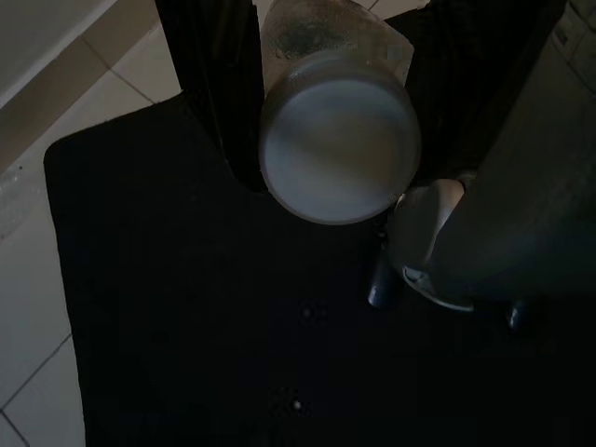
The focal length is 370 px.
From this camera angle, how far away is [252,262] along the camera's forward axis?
0.564 meters

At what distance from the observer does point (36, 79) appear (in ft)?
2.480

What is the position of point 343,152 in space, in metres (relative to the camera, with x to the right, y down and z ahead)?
(0.009, -0.017, 0.078)

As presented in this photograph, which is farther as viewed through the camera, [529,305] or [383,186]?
[529,305]

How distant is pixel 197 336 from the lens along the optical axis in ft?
1.784

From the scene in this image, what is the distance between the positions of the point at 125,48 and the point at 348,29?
0.884m

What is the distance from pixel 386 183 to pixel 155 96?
0.773 metres

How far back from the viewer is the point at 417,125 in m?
0.075

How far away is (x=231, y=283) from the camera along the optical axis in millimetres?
559

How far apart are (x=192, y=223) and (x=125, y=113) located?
0.325m

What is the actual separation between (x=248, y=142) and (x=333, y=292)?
477 millimetres

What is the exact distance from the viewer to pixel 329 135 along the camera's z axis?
7.5 cm

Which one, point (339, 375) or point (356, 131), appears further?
point (339, 375)

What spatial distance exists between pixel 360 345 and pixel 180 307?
0.273 metres

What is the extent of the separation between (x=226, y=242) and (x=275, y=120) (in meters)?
0.517

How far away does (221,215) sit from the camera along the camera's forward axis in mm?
592

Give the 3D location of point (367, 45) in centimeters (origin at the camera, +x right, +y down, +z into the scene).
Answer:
(1.9, -5.1, 10.0)

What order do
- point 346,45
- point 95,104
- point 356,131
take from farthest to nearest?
point 95,104
point 346,45
point 356,131

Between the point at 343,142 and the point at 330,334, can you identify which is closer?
the point at 343,142

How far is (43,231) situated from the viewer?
2.066ft

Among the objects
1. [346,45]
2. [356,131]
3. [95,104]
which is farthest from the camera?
[95,104]

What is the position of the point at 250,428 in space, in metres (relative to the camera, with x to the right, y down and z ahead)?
(-0.066, 0.272, 0.504)

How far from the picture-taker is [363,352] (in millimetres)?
512
